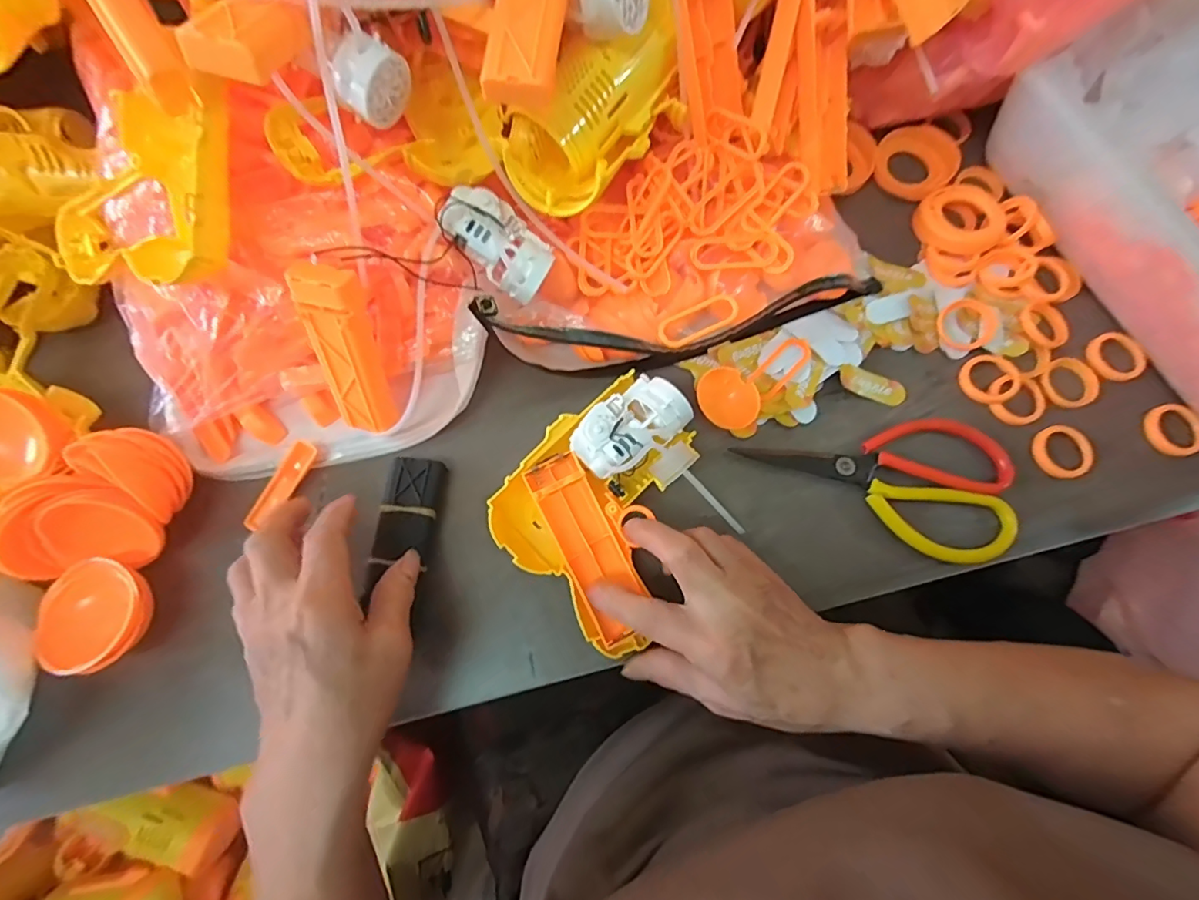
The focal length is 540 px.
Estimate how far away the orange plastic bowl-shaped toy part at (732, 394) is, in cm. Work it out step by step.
Edges: (696, 398), (761, 398)
Actual span ≈ 4.2 cm
Span in pixels = 761 − 696 = 65 px
Depth = focal length × actual span / span in pixels = 540 × 4.2 / 65 = 34.9 cm
